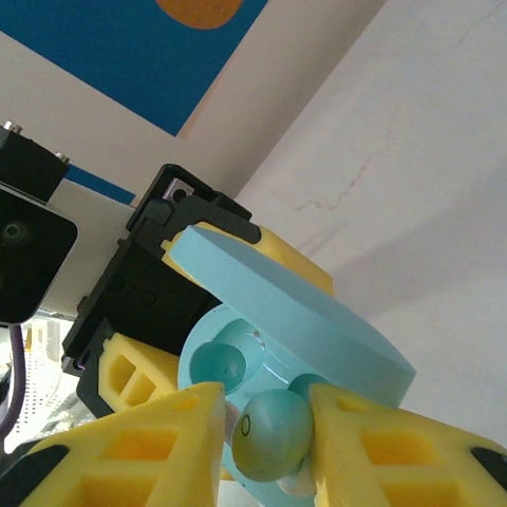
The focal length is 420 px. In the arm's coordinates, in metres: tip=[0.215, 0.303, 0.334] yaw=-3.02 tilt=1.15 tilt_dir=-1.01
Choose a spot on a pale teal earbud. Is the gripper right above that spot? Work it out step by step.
Pale teal earbud: at (274, 430)
Going straight down, the gripper lands at: (266, 401)
Error right in the image ≈ 0.009 m
Error up in the image ≈ -0.007 m
Image right, in the arm's axes = (cos(yaw), sin(yaw)) = (cos(-3.02), sin(-3.02)) = (-0.993, -0.121)
Image up, in the arm's axes = (-sin(yaw), cos(yaw)) = (0.121, -0.993)
Move = error right × image right + error up × image up = 0.009 × (-0.993, -0.121) + (-0.007) × (0.121, -0.993) = (-0.010, 0.006) m
New position = tip + move = (0.215, 0.303) + (-0.010, 0.006) = (0.205, 0.309) m
Length of the move = √((-0.010)² + 0.006²) = 0.012 m
Lined up (within 0.02 m)? 0.012 < 0.02, so yes
